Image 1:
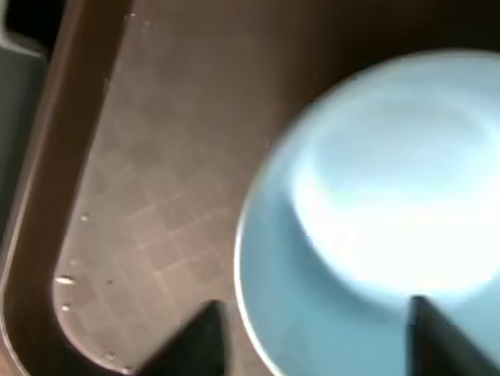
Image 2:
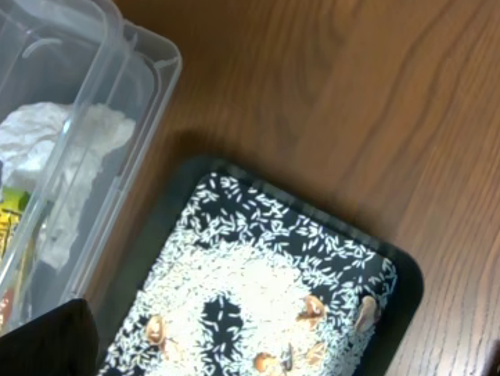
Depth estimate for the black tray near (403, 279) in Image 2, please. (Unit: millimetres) 320
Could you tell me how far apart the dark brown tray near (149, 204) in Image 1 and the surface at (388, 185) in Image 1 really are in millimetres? 91
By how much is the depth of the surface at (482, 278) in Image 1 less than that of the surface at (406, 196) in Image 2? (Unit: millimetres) 166
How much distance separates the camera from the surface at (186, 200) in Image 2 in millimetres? 346
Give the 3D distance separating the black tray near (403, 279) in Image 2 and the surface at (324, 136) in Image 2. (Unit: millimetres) 122
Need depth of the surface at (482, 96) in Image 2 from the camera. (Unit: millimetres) 326
